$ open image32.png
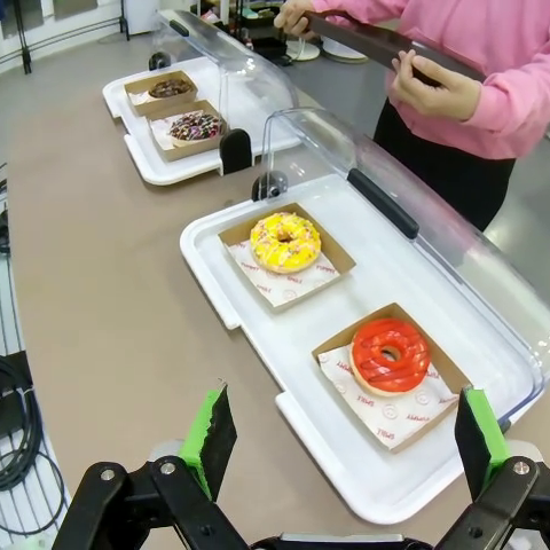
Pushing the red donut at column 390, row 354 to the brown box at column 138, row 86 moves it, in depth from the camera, farther
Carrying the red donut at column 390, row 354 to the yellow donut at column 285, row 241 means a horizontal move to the left in the frame.
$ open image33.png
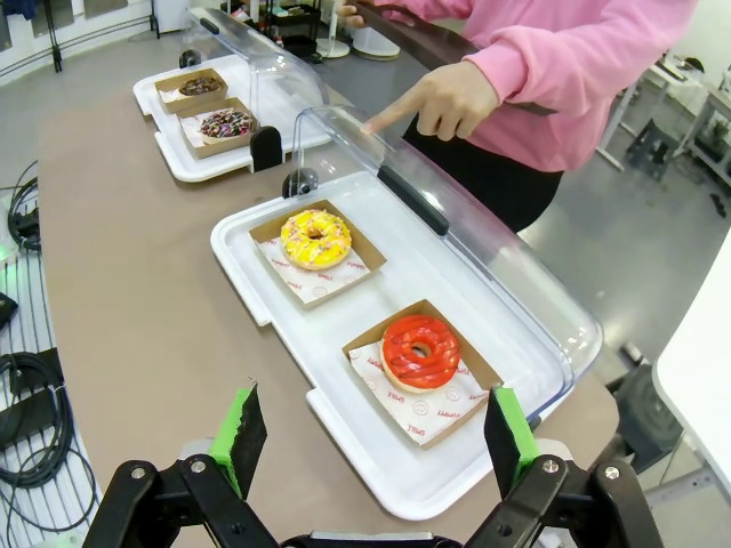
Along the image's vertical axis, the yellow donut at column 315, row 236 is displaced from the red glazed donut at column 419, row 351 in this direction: up.
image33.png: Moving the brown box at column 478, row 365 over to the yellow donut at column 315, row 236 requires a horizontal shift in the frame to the left.
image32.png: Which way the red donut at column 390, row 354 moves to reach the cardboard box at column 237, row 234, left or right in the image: left.
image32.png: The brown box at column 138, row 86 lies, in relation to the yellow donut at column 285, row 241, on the left side of it in the image.
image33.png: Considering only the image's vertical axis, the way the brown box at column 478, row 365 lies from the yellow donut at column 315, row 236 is down.
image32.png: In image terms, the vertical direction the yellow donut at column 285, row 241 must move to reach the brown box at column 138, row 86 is up.
